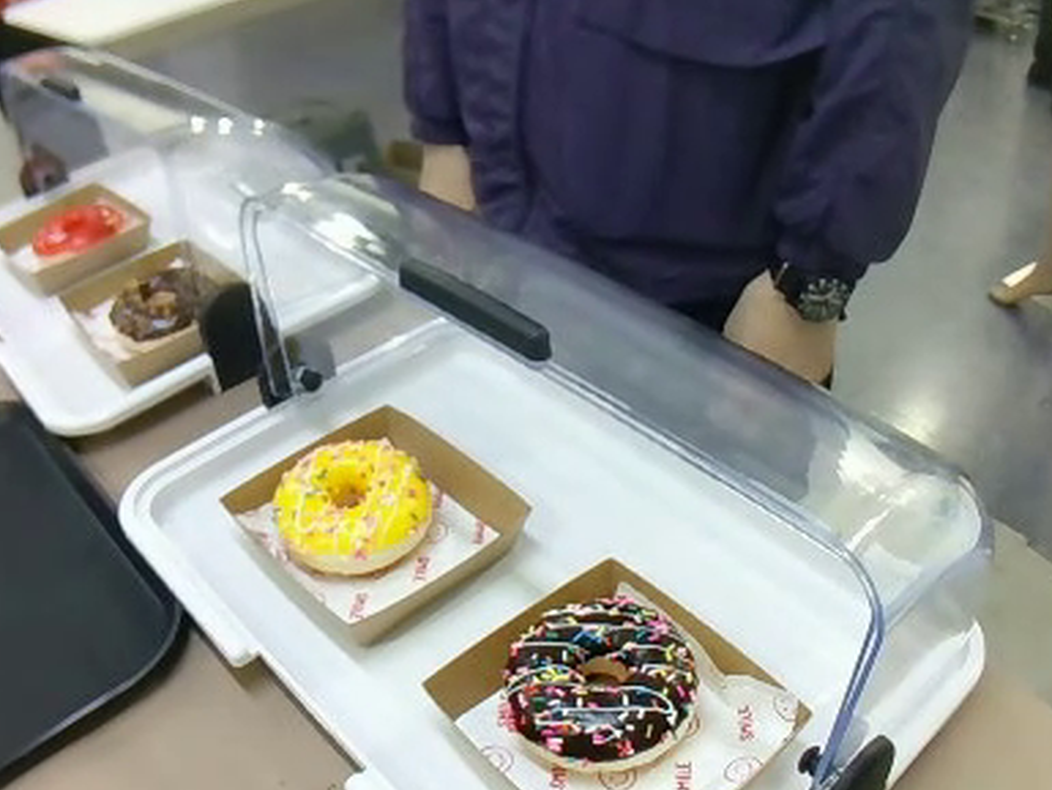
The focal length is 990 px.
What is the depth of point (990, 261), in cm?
247.7
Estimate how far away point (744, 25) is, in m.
0.607
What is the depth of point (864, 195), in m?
0.646
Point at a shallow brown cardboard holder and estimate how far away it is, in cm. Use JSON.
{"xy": [446, 466], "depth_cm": 60.3}
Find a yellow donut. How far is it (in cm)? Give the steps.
Position in the image: (356, 501)
Edge pixels: (274, 508), (430, 508)
Span in pixels = 430 - 274 = 156 px
Physical span ≈ 9.0 cm
Distance = focal length × physical span / span in pixels = 990 × 9.0 / 156 = 57.1 cm
